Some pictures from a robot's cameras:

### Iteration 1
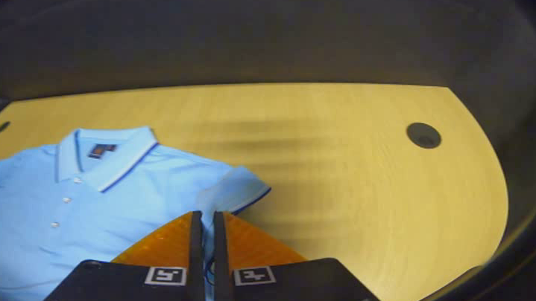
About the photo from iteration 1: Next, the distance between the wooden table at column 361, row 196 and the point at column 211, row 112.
275 millimeters
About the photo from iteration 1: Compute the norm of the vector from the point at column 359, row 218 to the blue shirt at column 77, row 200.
349 millimeters

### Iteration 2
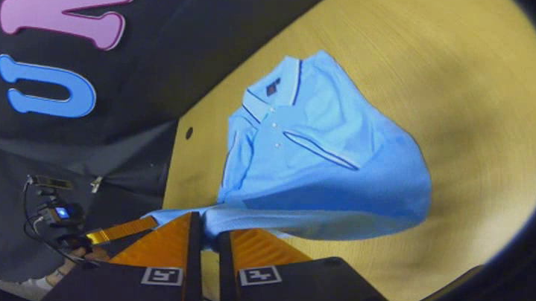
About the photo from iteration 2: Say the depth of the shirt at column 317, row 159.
336 millimeters
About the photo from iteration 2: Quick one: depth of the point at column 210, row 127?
672 millimeters
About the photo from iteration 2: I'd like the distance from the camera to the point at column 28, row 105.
427 millimeters
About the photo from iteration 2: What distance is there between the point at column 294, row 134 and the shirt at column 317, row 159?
66 millimeters
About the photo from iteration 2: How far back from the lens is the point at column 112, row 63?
445 millimeters
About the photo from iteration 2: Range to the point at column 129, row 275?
62 millimeters
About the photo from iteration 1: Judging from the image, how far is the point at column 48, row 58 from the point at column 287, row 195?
488 millimeters
